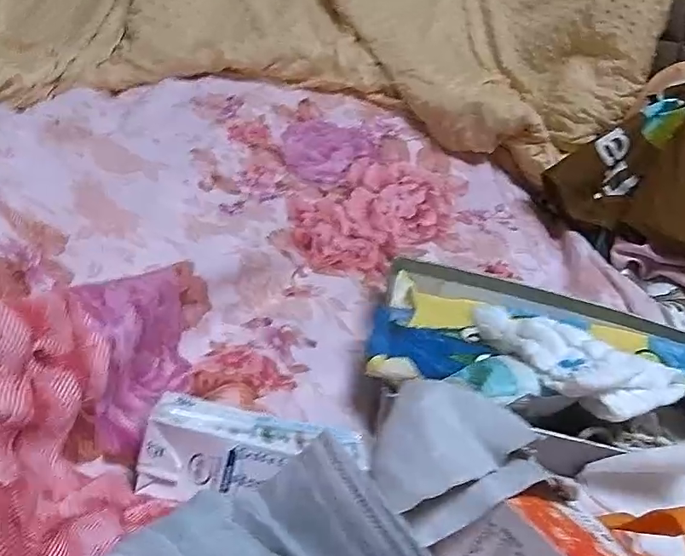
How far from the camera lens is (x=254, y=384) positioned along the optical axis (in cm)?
36.2

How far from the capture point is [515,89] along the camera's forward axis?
3.125 feet

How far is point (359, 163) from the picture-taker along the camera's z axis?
77.3cm

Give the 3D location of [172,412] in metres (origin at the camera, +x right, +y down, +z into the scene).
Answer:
(-0.072, 0.056, 0.260)

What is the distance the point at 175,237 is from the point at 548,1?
2.620 feet

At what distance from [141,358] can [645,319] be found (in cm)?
48.1

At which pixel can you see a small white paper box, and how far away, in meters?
[216,445], 0.256 meters

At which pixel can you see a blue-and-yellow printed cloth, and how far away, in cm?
[426, 344], 50.5 cm

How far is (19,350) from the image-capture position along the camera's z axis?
0.222m

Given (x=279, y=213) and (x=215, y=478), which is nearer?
(x=215, y=478)

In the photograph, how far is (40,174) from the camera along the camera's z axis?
416mm

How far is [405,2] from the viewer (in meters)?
0.969

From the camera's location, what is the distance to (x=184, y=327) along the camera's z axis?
37.8cm

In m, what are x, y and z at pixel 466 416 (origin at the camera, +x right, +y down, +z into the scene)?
(0.058, 0.063, 0.289)

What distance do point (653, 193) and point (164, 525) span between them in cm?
73.4

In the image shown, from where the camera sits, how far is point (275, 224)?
602mm

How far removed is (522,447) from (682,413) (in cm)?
18.0

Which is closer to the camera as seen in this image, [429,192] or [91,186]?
[91,186]

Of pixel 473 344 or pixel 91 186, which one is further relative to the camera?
pixel 473 344

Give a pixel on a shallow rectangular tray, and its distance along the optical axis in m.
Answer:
(565, 305), 0.587 m

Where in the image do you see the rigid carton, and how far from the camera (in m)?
(574, 553), 0.227 m
